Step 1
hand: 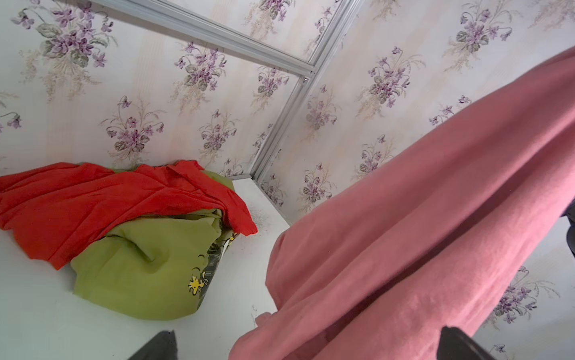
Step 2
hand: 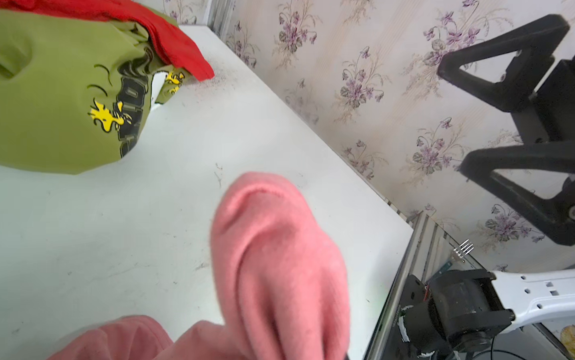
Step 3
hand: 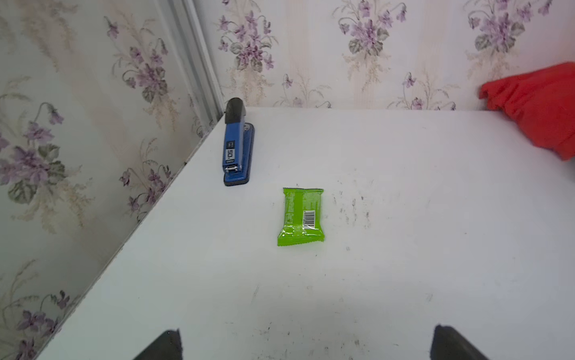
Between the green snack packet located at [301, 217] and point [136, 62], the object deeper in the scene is point [136, 62].
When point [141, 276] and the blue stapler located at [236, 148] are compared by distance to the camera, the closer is point [141, 276].
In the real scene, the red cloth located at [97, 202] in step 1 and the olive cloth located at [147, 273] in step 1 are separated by 15.1 cm, point to point.
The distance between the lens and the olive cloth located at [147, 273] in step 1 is 44.0 cm.
